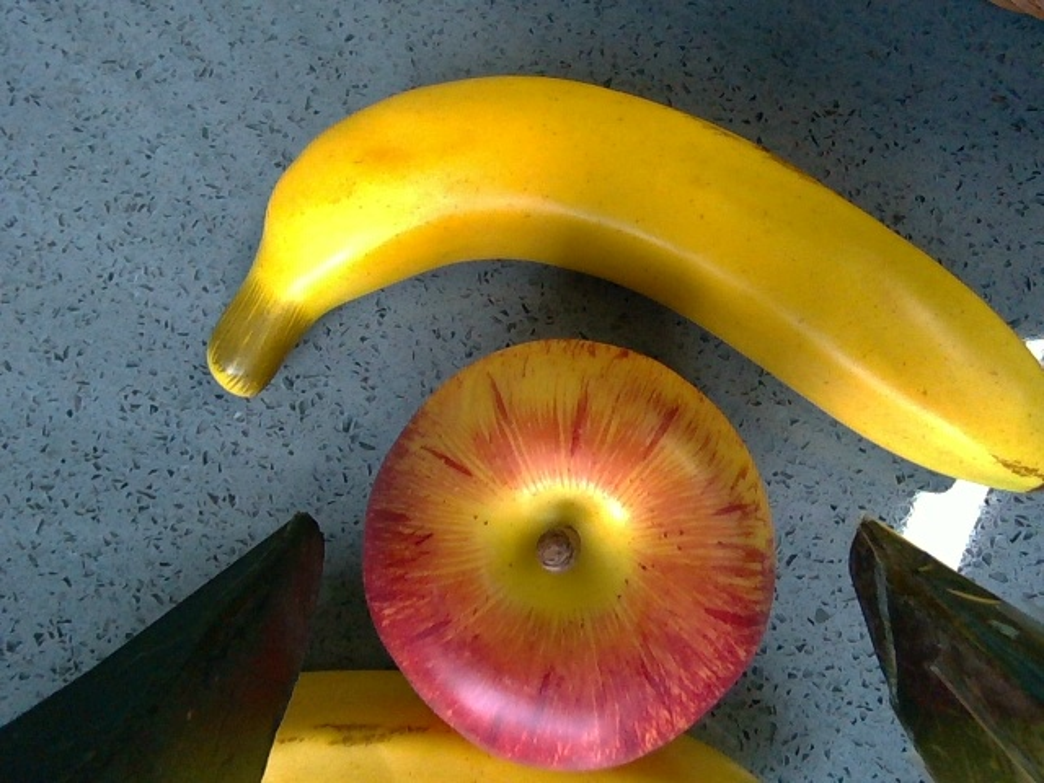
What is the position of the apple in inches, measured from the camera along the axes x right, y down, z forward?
(0.3, 0.9, 3.9)
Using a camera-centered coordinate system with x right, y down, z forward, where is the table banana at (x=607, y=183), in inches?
(0.7, -1.8, 5.5)
